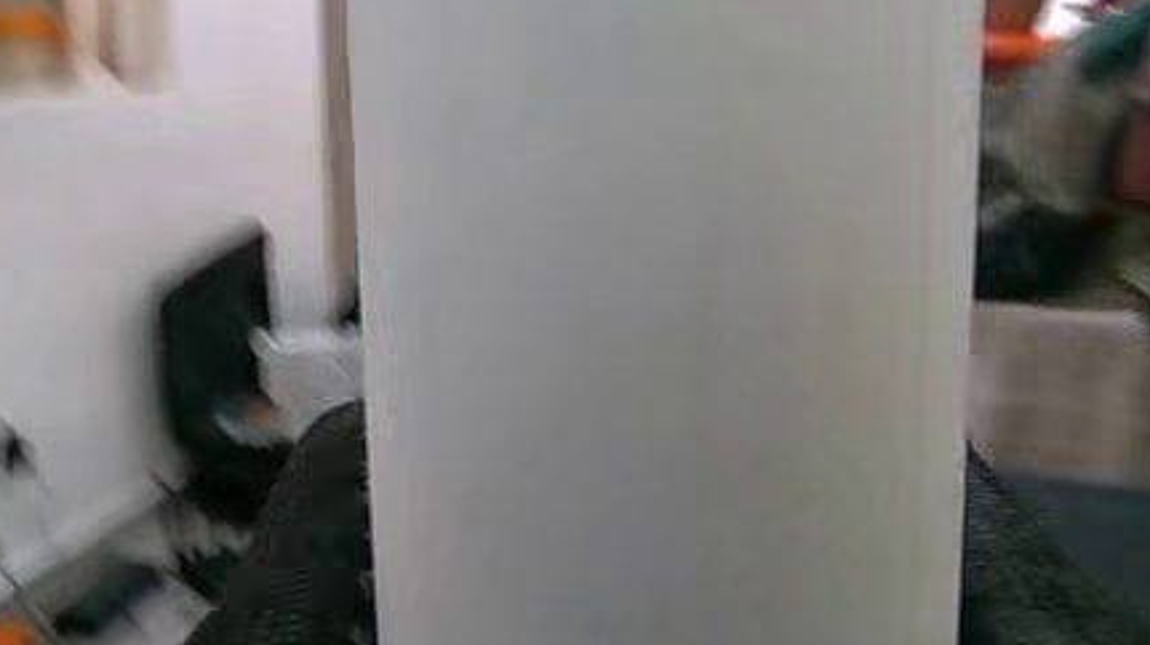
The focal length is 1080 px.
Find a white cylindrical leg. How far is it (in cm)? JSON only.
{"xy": [665, 3], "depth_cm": 5.3}
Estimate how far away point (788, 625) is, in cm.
5.5
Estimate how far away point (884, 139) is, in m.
0.053
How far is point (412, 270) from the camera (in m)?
0.056
